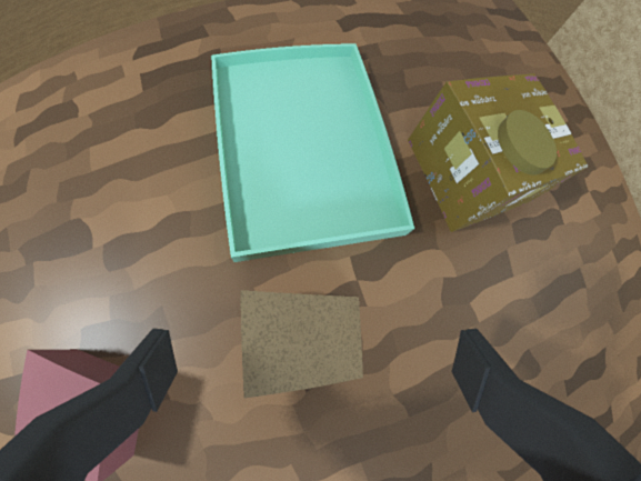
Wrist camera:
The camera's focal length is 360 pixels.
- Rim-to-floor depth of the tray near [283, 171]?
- approximately 1.1 centimetres
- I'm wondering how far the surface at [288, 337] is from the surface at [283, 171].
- approximately 9.5 centimetres
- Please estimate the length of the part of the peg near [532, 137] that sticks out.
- approximately 0.8 centimetres
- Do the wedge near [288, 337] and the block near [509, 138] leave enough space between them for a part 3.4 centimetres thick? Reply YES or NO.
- YES
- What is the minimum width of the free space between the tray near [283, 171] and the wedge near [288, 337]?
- approximately 2.1 centimetres
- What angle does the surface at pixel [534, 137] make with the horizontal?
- approximately 0 degrees
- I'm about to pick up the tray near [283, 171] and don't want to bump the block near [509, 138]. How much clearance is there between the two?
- approximately 1.9 centimetres
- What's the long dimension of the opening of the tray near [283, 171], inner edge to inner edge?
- approximately 13.1 centimetres
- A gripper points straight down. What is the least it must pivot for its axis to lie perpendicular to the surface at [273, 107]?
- approximately 0 degrees
